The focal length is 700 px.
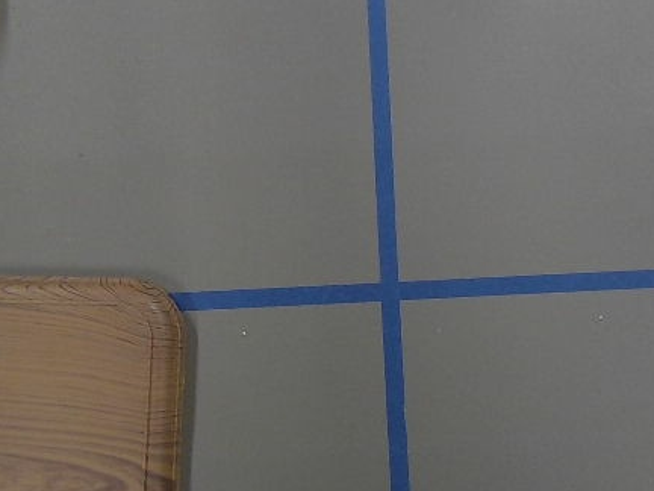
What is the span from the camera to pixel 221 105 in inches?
15.50

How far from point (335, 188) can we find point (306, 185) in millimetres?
16

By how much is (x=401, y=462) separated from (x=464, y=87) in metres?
0.206

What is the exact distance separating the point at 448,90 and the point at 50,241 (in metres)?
0.230

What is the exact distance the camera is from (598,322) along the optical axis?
36.7cm

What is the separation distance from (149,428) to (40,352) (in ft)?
0.222

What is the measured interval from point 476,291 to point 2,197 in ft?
0.850

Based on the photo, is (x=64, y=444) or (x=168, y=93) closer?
(x=64, y=444)

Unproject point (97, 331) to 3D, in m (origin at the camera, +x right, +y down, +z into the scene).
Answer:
(-0.117, 0.044, 0.370)

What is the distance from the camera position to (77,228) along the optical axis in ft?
1.276

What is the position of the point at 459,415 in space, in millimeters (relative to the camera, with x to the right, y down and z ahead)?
(70, 90, 364)

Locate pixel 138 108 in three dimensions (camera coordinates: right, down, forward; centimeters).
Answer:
(-10.2, -7.5, 39.6)

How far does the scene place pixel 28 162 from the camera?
395mm

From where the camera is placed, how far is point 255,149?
15.34 inches

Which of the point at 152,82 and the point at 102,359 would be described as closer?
the point at 102,359

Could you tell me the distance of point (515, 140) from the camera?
382 mm

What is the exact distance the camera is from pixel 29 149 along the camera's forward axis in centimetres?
39.6

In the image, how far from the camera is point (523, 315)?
369 millimetres

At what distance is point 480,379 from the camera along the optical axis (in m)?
0.366

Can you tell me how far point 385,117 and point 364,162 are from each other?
2.8cm
